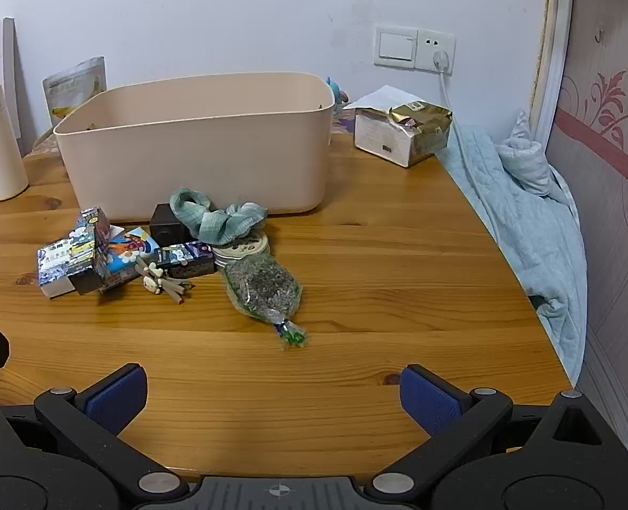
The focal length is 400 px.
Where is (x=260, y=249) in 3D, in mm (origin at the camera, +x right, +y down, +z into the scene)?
(-46, -5, 339)

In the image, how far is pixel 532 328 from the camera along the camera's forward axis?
0.991ft

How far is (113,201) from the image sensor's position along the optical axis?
1.217 ft

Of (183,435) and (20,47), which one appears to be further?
(20,47)

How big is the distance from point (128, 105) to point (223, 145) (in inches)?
9.80

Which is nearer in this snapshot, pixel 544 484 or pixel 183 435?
pixel 544 484

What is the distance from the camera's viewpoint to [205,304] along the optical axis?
313 mm

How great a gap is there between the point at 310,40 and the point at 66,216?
567 mm

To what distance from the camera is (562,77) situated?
690mm

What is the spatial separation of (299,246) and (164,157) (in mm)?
154

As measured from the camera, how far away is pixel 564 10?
1.988 feet

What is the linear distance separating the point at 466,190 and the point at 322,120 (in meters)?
0.354

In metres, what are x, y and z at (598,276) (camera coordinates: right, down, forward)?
(0.564, 0.032, 0.636)

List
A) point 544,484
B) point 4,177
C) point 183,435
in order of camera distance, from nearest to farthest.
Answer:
point 544,484, point 183,435, point 4,177

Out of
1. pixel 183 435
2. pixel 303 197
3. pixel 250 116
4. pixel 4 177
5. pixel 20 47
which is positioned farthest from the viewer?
pixel 20 47

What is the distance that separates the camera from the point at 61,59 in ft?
2.177

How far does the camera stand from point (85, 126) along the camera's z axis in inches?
16.19

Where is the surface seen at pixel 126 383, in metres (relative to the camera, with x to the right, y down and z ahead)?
(-0.056, 0.038, 0.105)

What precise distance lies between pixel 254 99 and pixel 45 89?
340mm

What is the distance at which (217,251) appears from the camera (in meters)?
0.332

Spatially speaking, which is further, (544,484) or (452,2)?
(452,2)

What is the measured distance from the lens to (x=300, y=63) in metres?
0.738

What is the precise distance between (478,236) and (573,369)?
337 millimetres
